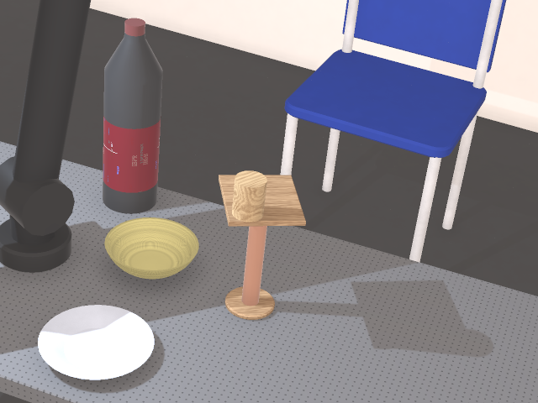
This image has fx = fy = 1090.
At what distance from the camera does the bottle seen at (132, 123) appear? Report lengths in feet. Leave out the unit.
5.4

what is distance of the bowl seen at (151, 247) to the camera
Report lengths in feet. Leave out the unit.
5.4

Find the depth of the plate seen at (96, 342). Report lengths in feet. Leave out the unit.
4.8

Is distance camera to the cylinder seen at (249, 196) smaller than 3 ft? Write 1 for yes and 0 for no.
0

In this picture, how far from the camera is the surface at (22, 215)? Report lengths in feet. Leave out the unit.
5.0

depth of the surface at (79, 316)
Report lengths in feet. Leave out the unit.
4.9

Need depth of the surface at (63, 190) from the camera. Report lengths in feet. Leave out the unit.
5.1

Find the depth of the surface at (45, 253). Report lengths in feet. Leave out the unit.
5.1

